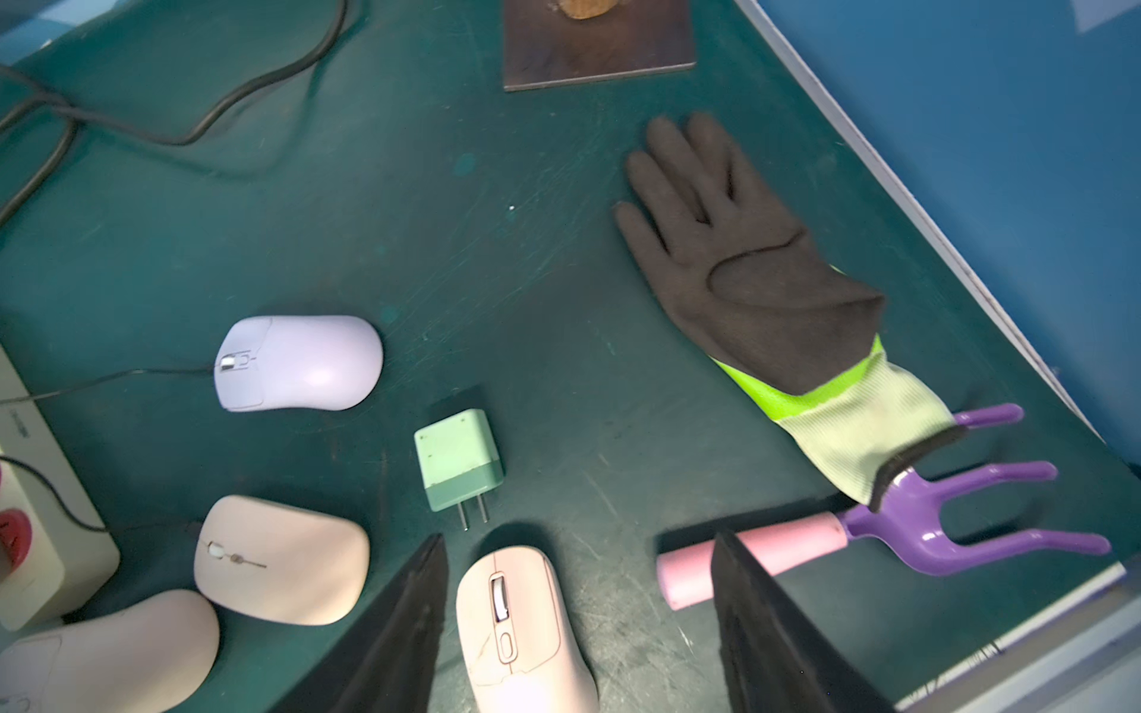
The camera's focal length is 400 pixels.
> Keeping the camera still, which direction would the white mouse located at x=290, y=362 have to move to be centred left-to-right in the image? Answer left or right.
Right.
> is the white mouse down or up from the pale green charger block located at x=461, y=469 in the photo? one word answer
Up.
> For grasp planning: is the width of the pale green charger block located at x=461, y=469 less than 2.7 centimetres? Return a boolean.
False
